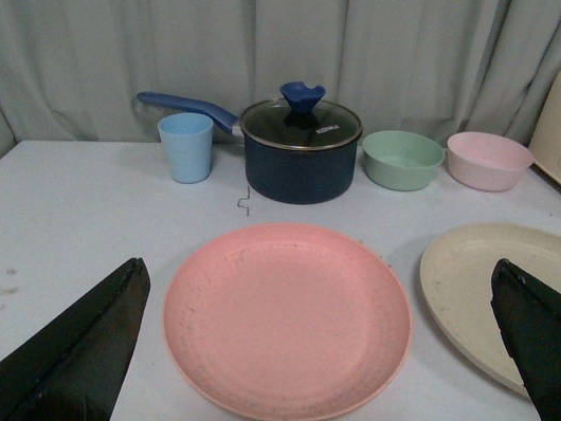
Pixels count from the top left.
- the pink plate at (x=288, y=319) forward offset from the jaw tips along the tool axis: 205 millimetres
- required vertical end effector shift to the pink plate at (x=288, y=319), wrist frame: 258 millimetres down
